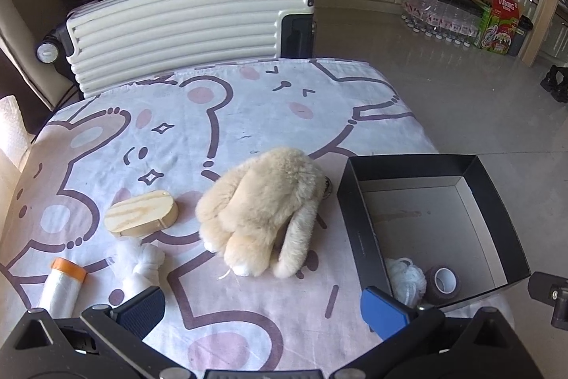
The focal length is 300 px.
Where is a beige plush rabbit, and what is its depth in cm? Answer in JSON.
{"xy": [259, 208], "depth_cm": 28.5}
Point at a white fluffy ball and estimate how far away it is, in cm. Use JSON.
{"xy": [406, 281], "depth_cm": 25.7}
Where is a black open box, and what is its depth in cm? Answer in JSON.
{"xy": [354, 224], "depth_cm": 31.1}
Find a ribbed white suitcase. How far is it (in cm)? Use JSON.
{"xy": [184, 29], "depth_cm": 44.5}
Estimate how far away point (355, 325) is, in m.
0.285
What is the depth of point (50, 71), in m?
0.440
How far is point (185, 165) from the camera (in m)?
0.399
